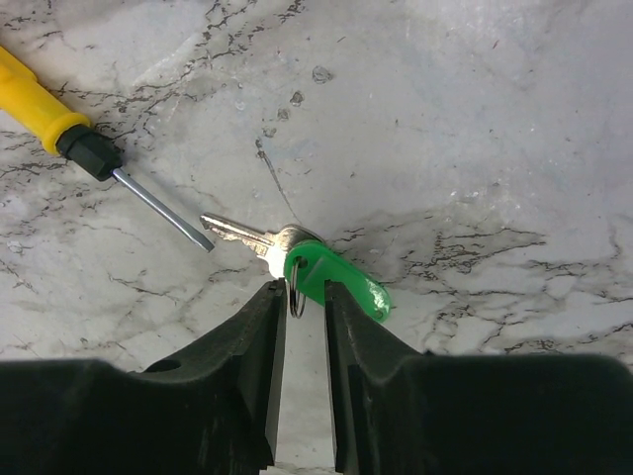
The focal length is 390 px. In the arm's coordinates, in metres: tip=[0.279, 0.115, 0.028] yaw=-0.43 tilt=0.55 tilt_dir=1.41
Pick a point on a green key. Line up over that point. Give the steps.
Green key: at (319, 264)
Spot straight below the gripper: (308, 282)
Gap right in the image ≈ 0.004 m
Gap up in the image ≈ 0.008 m
Image right, in the arm's axes = (cos(yaw), sin(yaw)) = (cos(-0.43), sin(-0.43)) = (0.909, -0.417)
Image up, in the arm's axes = (-sin(yaw), cos(yaw)) = (0.417, 0.909)
Move = gap right × image right + gap up × image up = 0.004 × (0.909, -0.417) + 0.008 × (0.417, 0.909) = (0.007, 0.006) m
Goal = tip + move = (0.279, 0.115) + (0.007, 0.006) = (0.286, 0.121) m
Length of the move = √(0.007² + 0.006²) = 0.009 m
Lined up to begin with (within 0.02 m)? 0.009 < 0.02, so yes
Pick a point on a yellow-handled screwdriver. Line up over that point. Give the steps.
Yellow-handled screwdriver: at (64, 131)
Spot straight below the gripper: (308, 282)
Gap right in the image ≈ -0.087 m
Gap up in the image ≈ 0.060 m
Image right, in the arm's axes = (cos(yaw), sin(yaw)) = (cos(-0.43), sin(-0.43)) = (0.909, -0.417)
Image up, in the arm's axes = (-sin(yaw), cos(yaw)) = (0.417, 0.909)
Move = gap right × image right + gap up × image up = -0.087 × (0.909, -0.417) + 0.060 × (0.417, 0.909) = (-0.054, 0.091) m
Goal = tip + move = (0.279, 0.115) + (-0.054, 0.091) = (0.225, 0.206) m
Length of the move = √((-0.054)² + 0.091²) = 0.106 m
Lined up to begin with (within 0.02 m)? 0.106 ≥ 0.02, so no
